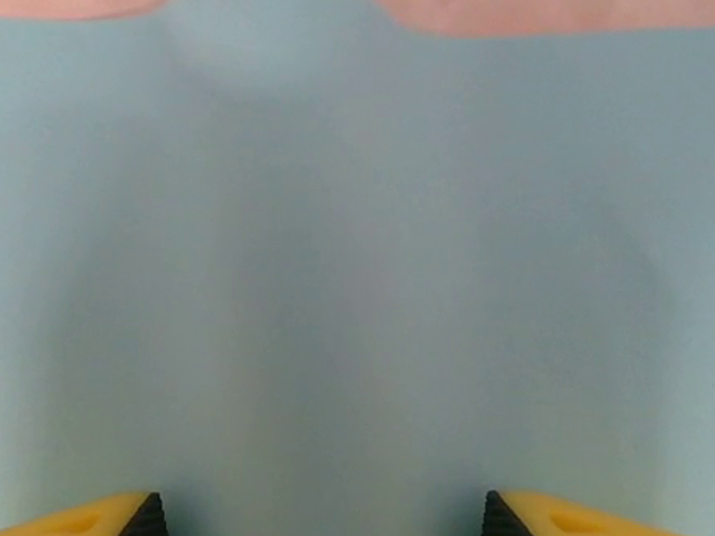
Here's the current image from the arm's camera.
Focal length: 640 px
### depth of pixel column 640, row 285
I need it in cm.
9

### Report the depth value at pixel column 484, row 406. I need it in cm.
9

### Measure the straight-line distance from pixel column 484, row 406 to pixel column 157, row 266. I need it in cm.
5

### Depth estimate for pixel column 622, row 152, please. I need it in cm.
9

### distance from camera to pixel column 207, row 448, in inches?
4

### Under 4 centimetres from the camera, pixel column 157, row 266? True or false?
false

